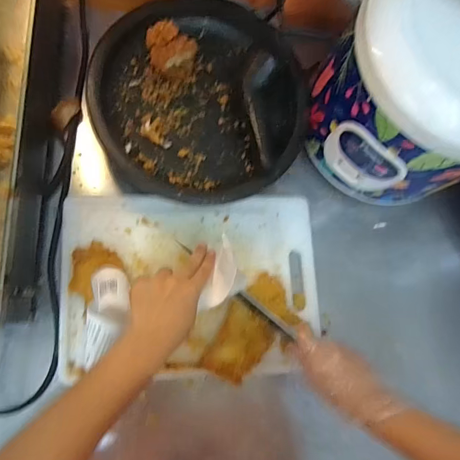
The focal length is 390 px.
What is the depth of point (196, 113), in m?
0.491
